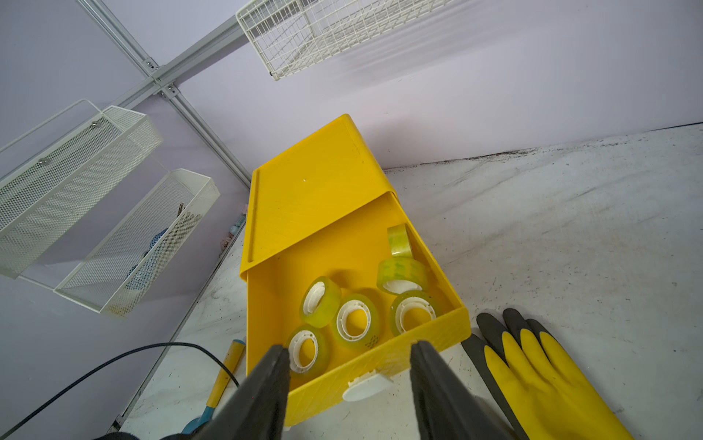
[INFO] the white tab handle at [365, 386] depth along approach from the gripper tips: 1.8 inches.
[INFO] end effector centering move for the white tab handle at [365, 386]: Right 0.5 inches, down 3.8 inches.
